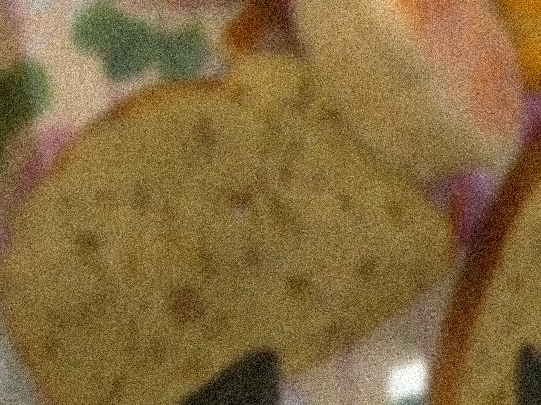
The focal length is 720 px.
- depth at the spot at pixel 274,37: 17.9 cm.
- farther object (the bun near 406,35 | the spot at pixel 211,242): The spot at pixel 211,242.
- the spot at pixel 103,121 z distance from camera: 18.3 cm.
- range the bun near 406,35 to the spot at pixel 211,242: 7.1 cm.
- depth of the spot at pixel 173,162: 18.3 cm.
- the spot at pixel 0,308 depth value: 19.0 cm.
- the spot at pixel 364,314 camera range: 18.4 cm.
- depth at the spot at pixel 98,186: 18.4 cm.
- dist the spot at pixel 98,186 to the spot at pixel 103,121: 1.5 cm.
